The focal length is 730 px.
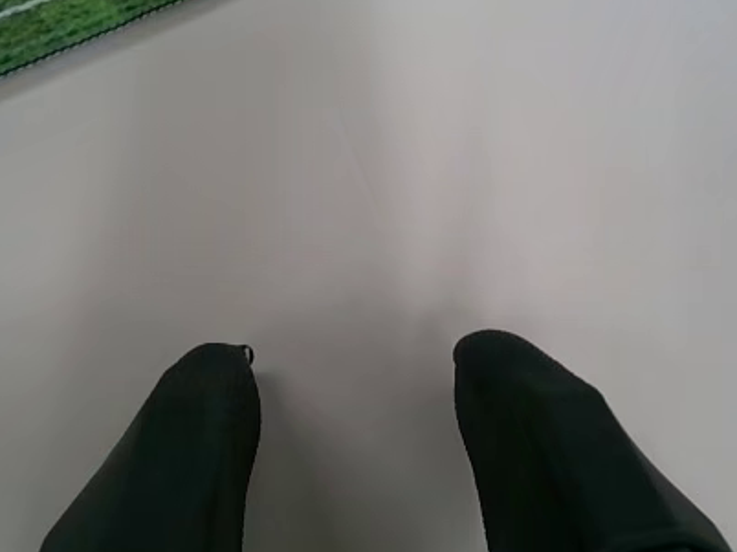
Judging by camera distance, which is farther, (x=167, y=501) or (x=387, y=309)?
(x=387, y=309)

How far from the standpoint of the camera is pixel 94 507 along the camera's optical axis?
63 millimetres

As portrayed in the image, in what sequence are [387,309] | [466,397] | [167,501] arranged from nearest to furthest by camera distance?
[167,501] → [466,397] → [387,309]

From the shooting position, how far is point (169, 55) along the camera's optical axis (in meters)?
0.139

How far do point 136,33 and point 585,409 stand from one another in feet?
0.365

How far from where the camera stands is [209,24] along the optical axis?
0.145 m

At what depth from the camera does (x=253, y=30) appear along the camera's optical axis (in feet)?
0.484

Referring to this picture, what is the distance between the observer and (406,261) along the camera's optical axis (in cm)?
12.9

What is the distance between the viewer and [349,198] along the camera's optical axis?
13.4 cm

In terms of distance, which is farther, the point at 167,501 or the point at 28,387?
the point at 28,387

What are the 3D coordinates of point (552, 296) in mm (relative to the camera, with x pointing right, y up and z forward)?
(32, -4, 129)

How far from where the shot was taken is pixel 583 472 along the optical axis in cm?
6.5

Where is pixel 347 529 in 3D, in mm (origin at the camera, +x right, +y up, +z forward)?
(-3, -36, 101)

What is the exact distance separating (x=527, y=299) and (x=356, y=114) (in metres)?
0.049

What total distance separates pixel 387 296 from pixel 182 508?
68mm

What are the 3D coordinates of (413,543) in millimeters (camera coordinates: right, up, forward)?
(6, -38, 101)

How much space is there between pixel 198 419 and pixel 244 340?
0.044 m

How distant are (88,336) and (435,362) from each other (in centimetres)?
5.6

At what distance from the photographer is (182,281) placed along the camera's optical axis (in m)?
0.119

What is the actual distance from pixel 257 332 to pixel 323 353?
0.037ft

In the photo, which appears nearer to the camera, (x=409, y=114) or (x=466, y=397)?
(x=466, y=397)

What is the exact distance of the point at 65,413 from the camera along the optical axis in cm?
10.4

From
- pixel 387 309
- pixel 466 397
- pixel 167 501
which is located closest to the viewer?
pixel 167 501
